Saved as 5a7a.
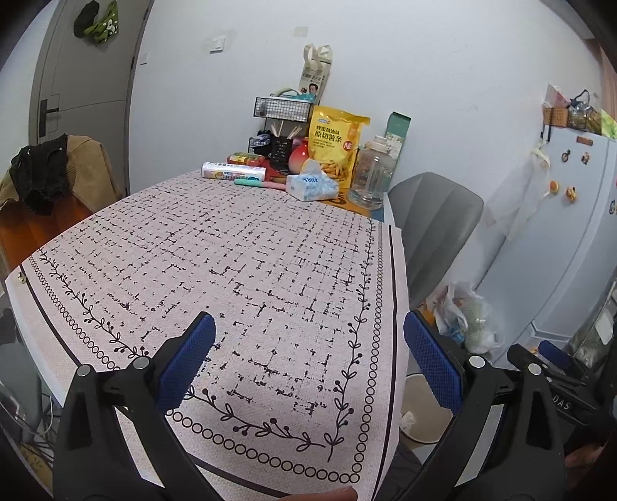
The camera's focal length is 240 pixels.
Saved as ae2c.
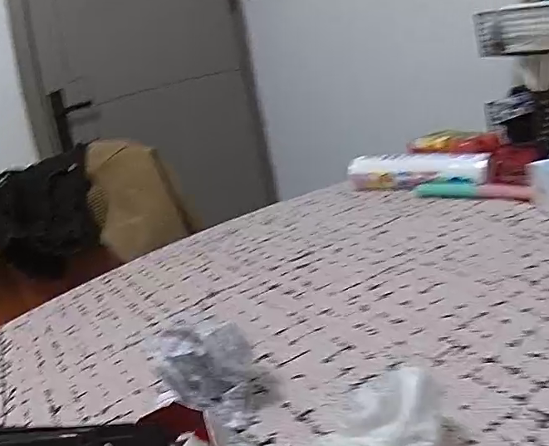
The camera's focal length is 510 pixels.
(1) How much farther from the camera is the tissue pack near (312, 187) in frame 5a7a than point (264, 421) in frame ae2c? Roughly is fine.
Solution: 37 centimetres
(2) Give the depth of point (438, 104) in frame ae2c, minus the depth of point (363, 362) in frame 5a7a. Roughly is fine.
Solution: 103 centimetres
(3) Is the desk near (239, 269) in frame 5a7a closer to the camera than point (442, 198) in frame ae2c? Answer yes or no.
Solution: Yes
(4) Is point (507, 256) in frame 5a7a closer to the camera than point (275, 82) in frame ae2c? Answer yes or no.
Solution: Yes
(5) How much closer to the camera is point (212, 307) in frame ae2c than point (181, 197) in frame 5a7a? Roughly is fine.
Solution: 7 centimetres
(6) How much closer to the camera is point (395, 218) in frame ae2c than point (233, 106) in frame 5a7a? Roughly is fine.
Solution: 49 centimetres
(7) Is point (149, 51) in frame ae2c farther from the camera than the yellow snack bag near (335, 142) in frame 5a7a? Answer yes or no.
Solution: Yes
